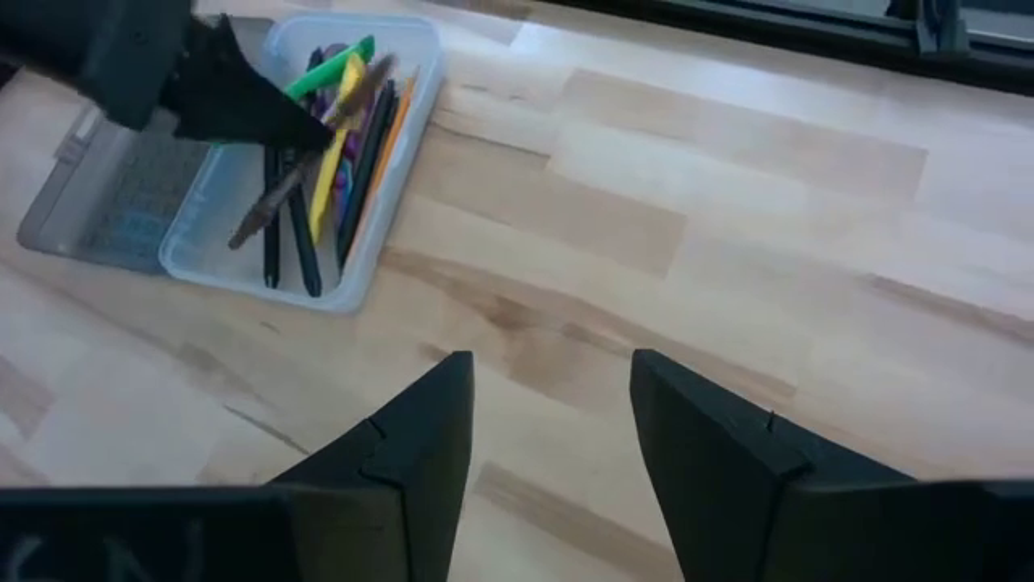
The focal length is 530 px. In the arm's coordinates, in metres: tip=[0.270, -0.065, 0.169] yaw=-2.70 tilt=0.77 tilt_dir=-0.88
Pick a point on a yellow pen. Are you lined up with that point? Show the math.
Yellow pen: pixel (357, 67)
Where the gripper would land if lowered straight down: (618, 454)
Offset right in the image ≈ -0.159 m
Offset up in the image ≈ 0.256 m
Image right, in the arm's axes = (cos(yaw), sin(yaw)) = (cos(-2.70), sin(-2.70)) = (-0.904, -0.427)
Image up, in the arm's axes = (-sin(yaw), cos(yaw)) = (0.427, -0.904)
Move = offset right × image right + offset up × image up = -0.159 × (-0.904, -0.427) + 0.256 × (0.427, -0.904) = (0.253, -0.164) m
New position = tip + move = (0.270, -0.065) + (0.253, -0.164) = (0.523, -0.229) m
Distance to move = √(0.253² + (-0.164)²) = 0.302 m
Lined up (within 0.02 m)? 0.302 ≥ 0.02, so no
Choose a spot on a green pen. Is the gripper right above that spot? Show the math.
Green pen: pixel (320, 78)
Where the gripper would land if lowered straight down: (618, 454)
Offset right in the image ≈ -0.184 m
Offset up in the image ≈ 0.250 m
Image right, in the arm's axes = (cos(yaw), sin(yaw)) = (cos(-2.70), sin(-2.70)) = (-0.904, -0.427)
Image up, in the arm's axes = (-sin(yaw), cos(yaw)) = (0.427, -0.904)
Move = offset right × image right + offset up × image up = -0.184 × (-0.904, -0.427) + 0.250 × (0.427, -0.904) = (0.273, -0.147) m
New position = tip + move = (0.270, -0.065) + (0.273, -0.147) = (0.543, -0.212) m
Distance to move = √(0.273² + (-0.147)²) = 0.310 m
Lined up (within 0.02 m)? 0.310 ≥ 0.02, so no
